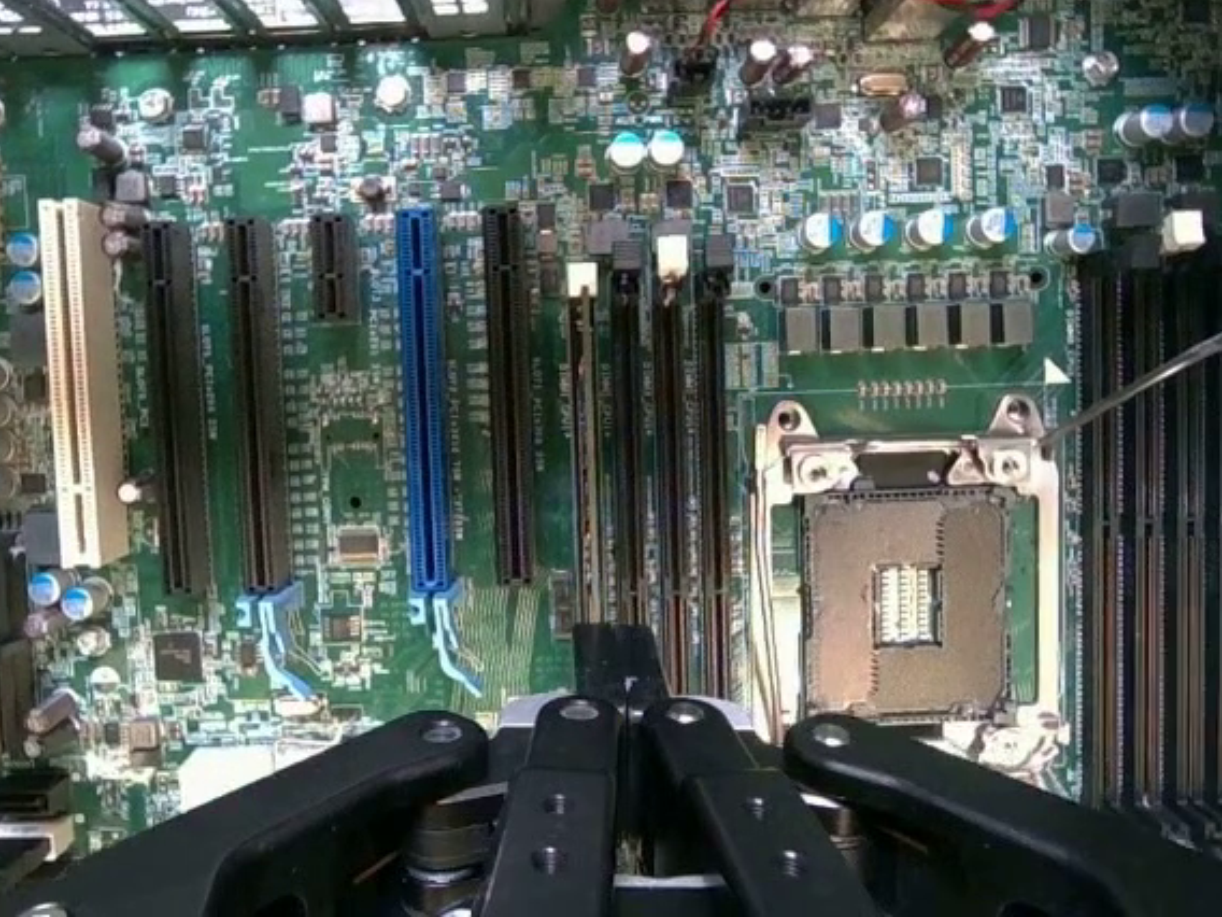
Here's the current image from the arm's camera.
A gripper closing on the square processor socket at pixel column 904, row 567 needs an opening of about 5 centimeters.
